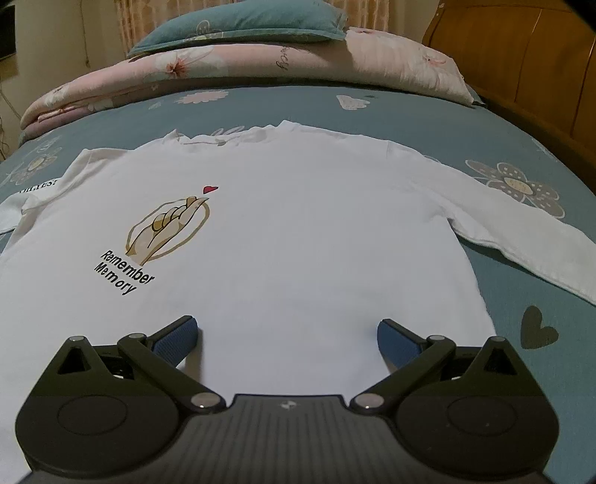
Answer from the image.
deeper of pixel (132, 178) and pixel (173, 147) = pixel (173, 147)
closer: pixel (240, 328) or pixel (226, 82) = pixel (240, 328)
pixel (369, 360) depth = 127 mm
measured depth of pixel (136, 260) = 187 mm
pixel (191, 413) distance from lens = 54 mm
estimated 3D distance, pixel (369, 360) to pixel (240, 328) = 69 mm
